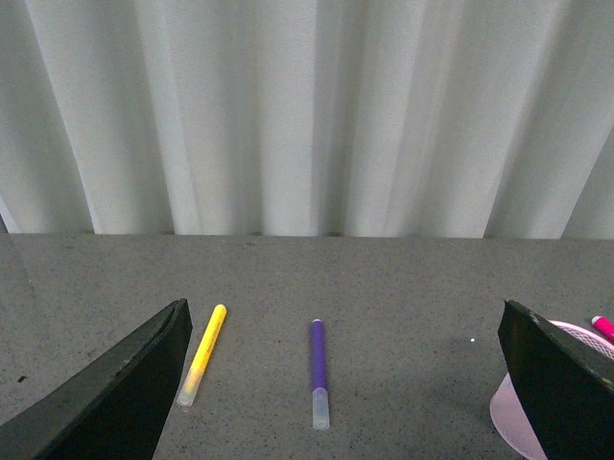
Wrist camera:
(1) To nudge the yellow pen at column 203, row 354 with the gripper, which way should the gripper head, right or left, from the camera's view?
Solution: left
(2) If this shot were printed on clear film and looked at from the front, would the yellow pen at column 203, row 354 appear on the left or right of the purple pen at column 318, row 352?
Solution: left
